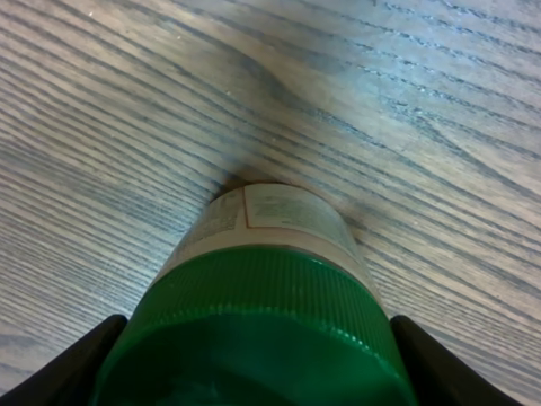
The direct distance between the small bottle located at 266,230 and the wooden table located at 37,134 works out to 11.3 cm.
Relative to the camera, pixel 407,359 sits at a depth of 7.7 cm.
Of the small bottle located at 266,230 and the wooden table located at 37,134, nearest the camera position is the small bottle.
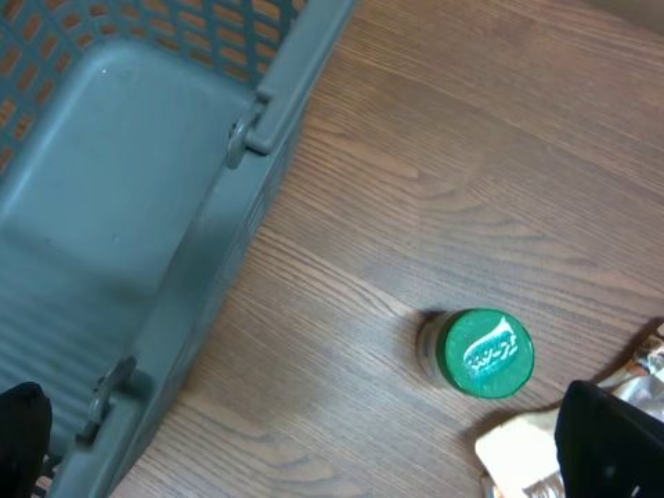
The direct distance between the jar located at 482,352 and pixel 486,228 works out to 14.8 cm.
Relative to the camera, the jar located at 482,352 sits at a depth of 33.6 cm.
